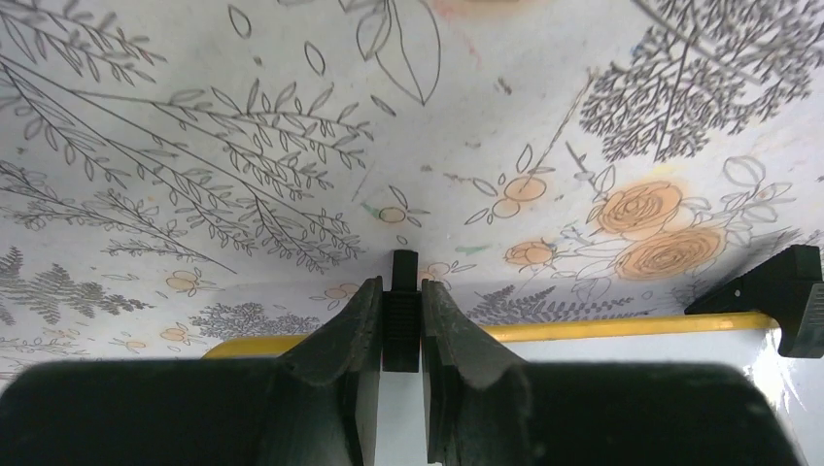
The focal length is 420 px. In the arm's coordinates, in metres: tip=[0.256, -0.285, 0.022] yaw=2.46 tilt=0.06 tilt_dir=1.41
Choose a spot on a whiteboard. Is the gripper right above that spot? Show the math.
Whiteboard: pixel (602, 330)
Spot straight below the gripper: (407, 289)
Offset right in the image ≈ 0.073 m
Offset up in the image ≈ -0.013 m
Image right, in the arm's axes = (cos(yaw), sin(yaw)) = (cos(2.46), sin(2.46)) = (-0.777, 0.630)
Image up, in the arm's axes = (-sin(yaw), cos(yaw)) = (-0.630, -0.777)
Move = offset right × image right + offset up × image up = 0.073 × (-0.777, 0.630) + (-0.013) × (-0.630, -0.777) = (-0.049, 0.056) m
New position = tip + move = (0.256, -0.285) + (-0.049, 0.056) = (0.207, -0.229) m
Distance to move = √((-0.049)² + 0.056²) = 0.074 m
Lined up (within 0.02 m)? 0.074 ≥ 0.02, so no
